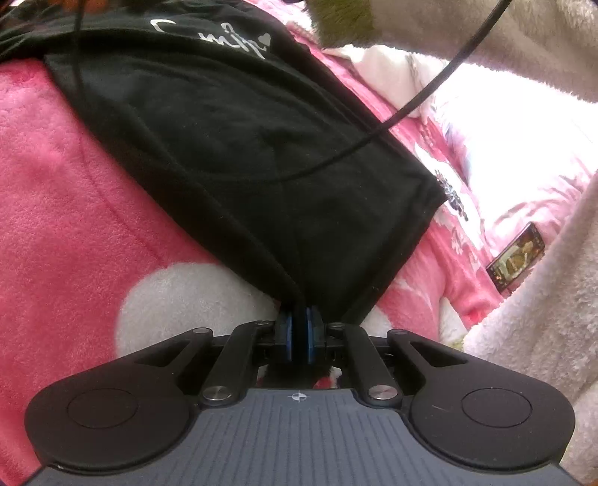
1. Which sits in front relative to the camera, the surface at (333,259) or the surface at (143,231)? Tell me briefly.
The nearer one is the surface at (143,231).
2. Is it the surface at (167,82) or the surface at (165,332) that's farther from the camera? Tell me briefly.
The surface at (167,82) is more distant.
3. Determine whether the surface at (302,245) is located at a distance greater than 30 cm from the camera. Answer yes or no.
no
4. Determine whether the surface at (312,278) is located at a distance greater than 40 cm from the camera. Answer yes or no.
no
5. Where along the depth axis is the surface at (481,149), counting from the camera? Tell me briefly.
Approximately 66.0 cm.
